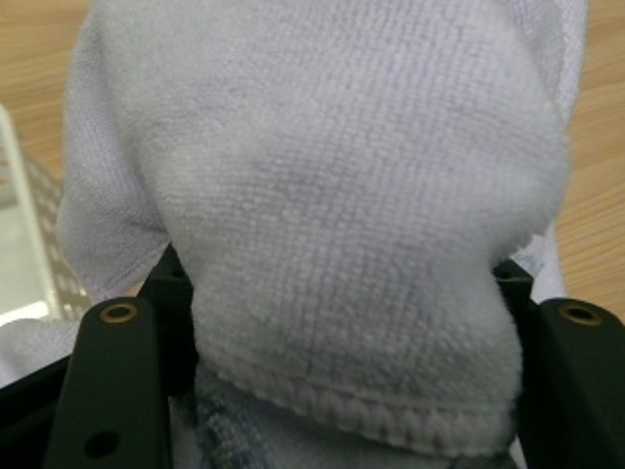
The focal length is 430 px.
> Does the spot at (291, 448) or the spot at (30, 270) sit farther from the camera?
The spot at (30, 270)
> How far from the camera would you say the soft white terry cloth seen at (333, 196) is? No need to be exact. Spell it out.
Six centimetres
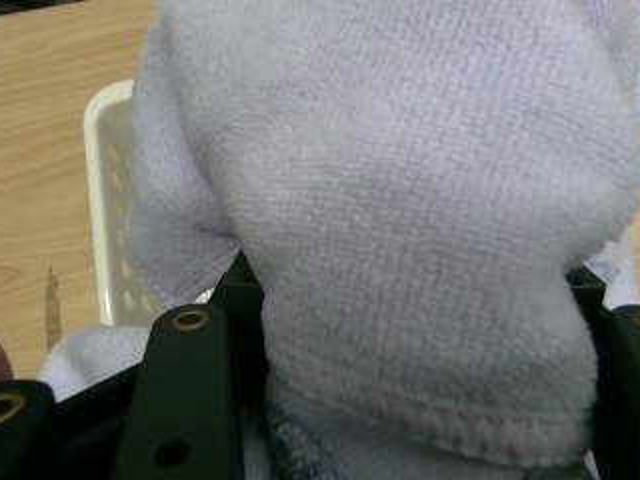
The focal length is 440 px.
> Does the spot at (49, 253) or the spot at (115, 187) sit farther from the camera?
The spot at (49, 253)
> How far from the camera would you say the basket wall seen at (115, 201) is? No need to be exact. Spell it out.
Twenty-one centimetres
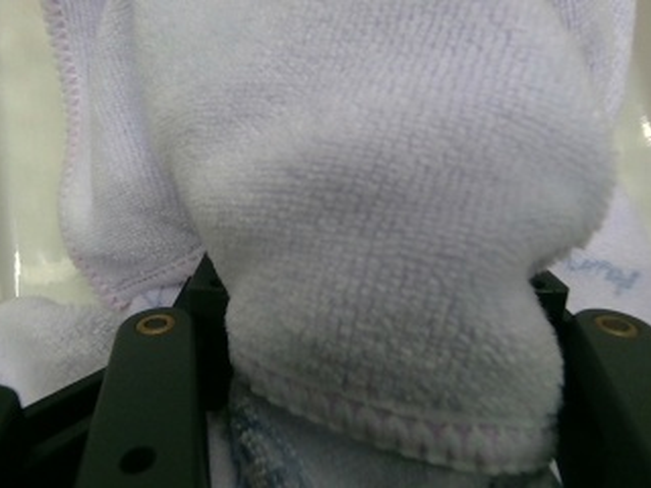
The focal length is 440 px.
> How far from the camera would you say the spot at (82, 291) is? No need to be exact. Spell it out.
Eleven centimetres
